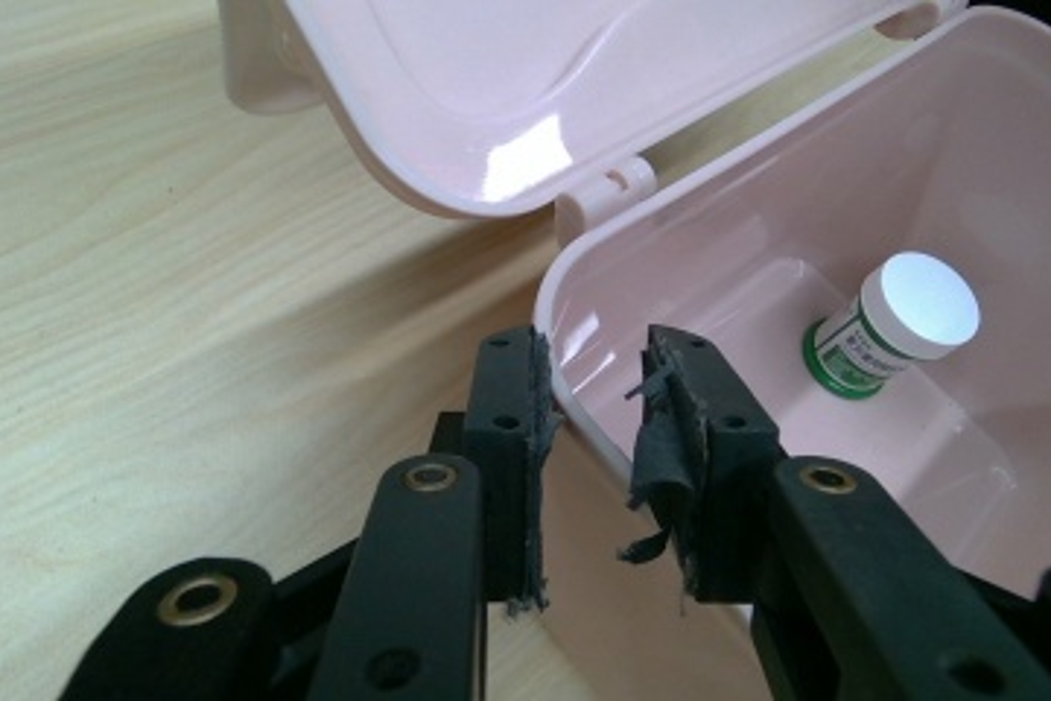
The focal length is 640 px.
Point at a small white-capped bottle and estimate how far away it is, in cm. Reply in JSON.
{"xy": [906, 319], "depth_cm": 22.8}
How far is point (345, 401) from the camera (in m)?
0.226
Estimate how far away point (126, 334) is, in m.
0.220
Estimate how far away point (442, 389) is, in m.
0.236
